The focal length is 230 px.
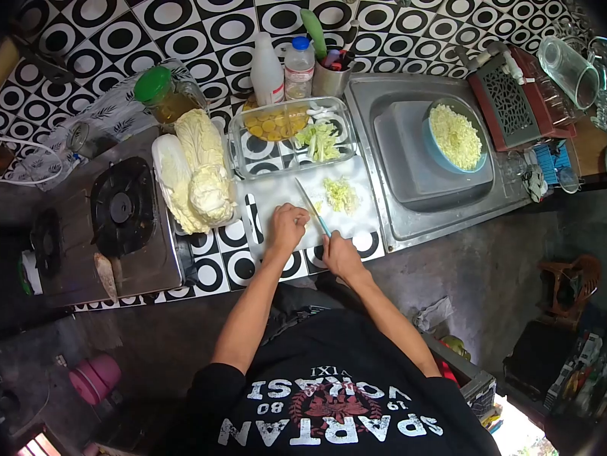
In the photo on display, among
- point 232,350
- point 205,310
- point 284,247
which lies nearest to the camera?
point 232,350

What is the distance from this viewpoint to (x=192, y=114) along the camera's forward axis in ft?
1.320

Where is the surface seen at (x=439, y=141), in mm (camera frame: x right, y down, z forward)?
(333, -210, 473)

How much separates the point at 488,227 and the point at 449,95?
1.490 meters

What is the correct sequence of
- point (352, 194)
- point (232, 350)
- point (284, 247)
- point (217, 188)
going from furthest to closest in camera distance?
point (352, 194) > point (284, 247) > point (217, 188) > point (232, 350)

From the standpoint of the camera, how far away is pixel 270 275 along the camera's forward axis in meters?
0.423

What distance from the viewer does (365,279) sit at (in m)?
0.435

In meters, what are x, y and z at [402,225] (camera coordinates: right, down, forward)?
(0.258, -0.007, 0.570)

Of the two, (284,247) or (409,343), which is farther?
(284,247)

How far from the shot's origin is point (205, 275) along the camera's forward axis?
21.90 inches

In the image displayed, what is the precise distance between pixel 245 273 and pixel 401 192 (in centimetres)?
48.3

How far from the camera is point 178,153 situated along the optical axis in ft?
1.289

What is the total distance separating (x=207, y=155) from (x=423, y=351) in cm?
55.4

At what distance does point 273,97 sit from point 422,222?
49.4cm

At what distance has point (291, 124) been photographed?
554mm

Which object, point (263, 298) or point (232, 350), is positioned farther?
point (263, 298)

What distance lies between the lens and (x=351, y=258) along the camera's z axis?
1.532ft

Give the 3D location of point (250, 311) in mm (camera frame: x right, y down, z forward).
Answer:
(-89, 141, 371)

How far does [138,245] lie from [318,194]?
443 millimetres

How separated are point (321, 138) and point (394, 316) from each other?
0.430m

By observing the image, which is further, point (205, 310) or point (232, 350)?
point (205, 310)

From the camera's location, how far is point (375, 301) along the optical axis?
0.407m

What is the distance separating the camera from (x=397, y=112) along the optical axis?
21.01 inches
